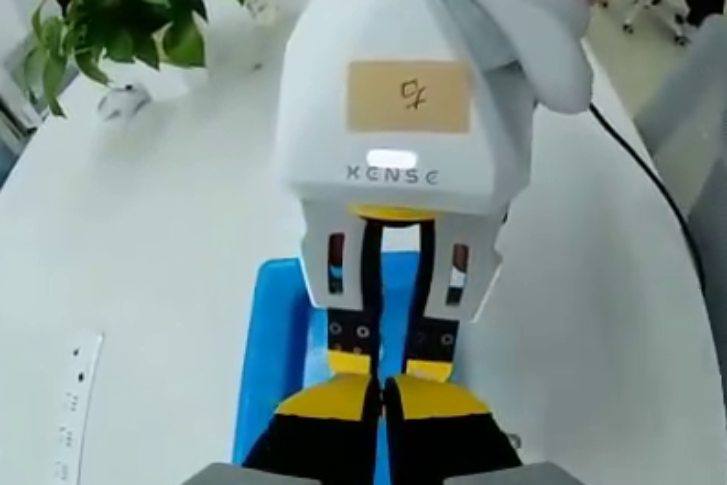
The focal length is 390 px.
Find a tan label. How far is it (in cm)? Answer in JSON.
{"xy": [394, 97], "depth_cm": 7.9}
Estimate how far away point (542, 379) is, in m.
0.235
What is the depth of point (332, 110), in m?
0.081
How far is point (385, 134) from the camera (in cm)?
8.0
